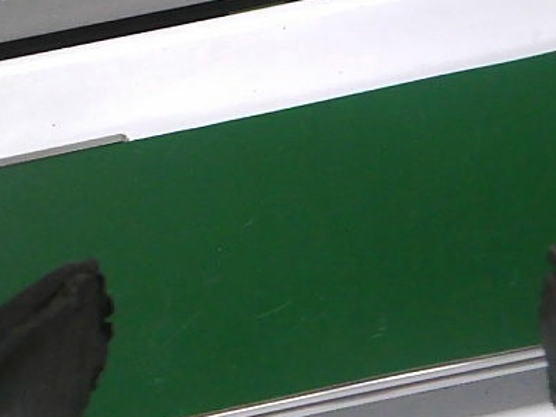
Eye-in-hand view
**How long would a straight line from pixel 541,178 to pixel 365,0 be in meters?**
0.241 metres

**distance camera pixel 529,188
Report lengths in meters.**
0.306 metres

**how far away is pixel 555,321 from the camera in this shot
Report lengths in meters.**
0.101 metres

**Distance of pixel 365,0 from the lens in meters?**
0.496 metres

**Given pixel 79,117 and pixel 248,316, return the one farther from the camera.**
pixel 79,117

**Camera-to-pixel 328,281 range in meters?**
0.300 metres

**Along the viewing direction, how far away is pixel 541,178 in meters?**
0.308 metres

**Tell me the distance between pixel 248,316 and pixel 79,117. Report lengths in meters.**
0.243 metres

